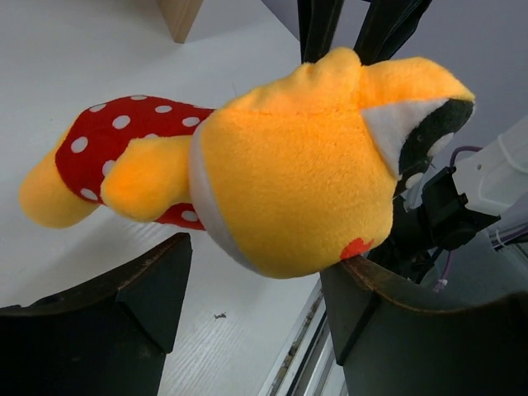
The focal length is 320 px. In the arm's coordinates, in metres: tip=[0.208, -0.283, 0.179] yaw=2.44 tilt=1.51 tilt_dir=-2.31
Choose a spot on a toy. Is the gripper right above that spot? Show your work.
Toy: pixel (290, 172)
Spot straight below the gripper: (253, 237)
Error right in the image ≈ -0.022 m, after correcting for the viewing angle (in raw pixels, the point is right of the landing spot)
Error up in the image ≈ -0.014 m, after correcting for the viewing angle (in raw pixels, the point is above the landing spot)
Image right, in the arm's axes = (cos(yaw), sin(yaw)) = (cos(2.44), sin(2.44)) = (-0.764, 0.645)
Image up, in the arm's axes = (-sin(yaw), cos(yaw)) = (-0.645, -0.764)
Move = error right * image right + error up * image up = -0.022 * (-0.764, 0.645) + (-0.014) * (-0.645, -0.764) = (0.026, -0.003) m
New position = tip + move = (0.208, -0.283) + (0.026, -0.003) = (0.234, -0.286) m
Length of the move = sqrt(0.026^2 + (-0.003)^2) = 0.026 m
Lined up (within 0.02 m)? 0.026 >= 0.02, so no
